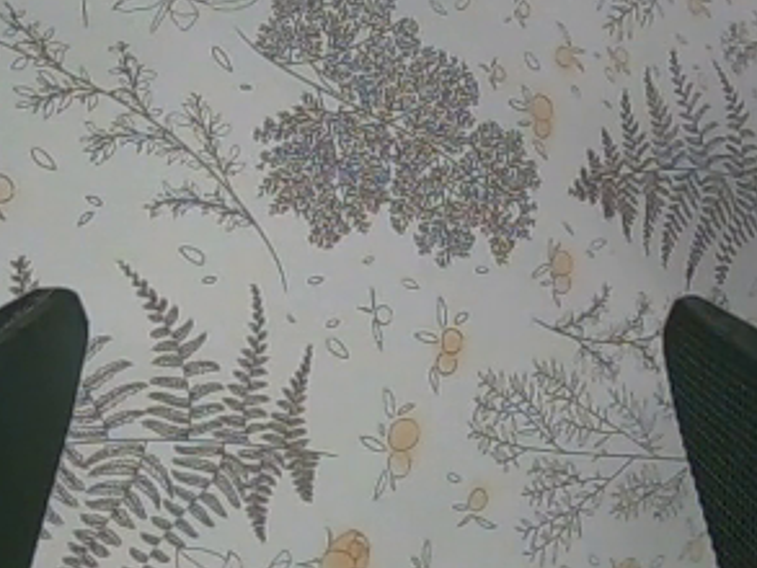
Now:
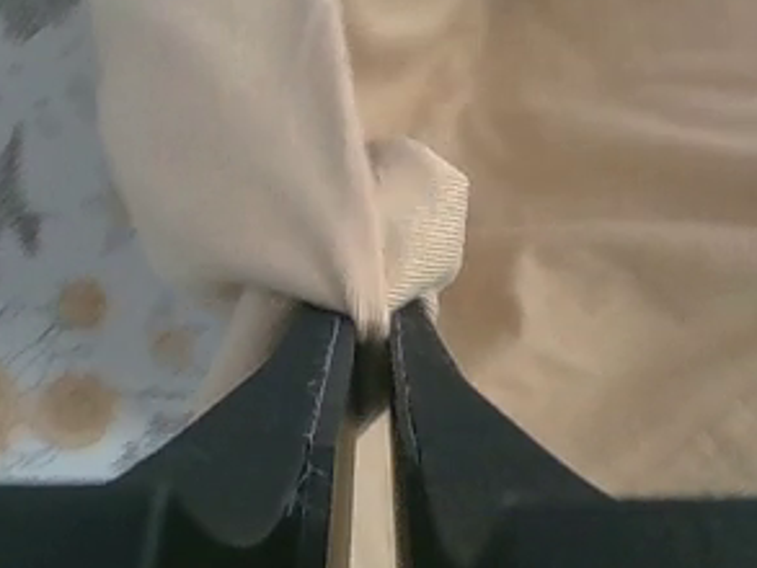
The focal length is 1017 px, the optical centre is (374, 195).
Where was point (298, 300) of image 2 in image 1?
moved
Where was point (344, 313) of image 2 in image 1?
moved
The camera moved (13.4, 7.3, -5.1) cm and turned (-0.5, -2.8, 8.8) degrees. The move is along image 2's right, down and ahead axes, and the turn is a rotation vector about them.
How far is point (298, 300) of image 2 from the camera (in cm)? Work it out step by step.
Same point in image 1: it moved, so can't triangulate
Estimated depth ≈ 14.8 cm
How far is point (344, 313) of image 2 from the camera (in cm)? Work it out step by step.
Same point in image 1: it moved, so can't triangulate
Estimated depth ≈ 13.8 cm
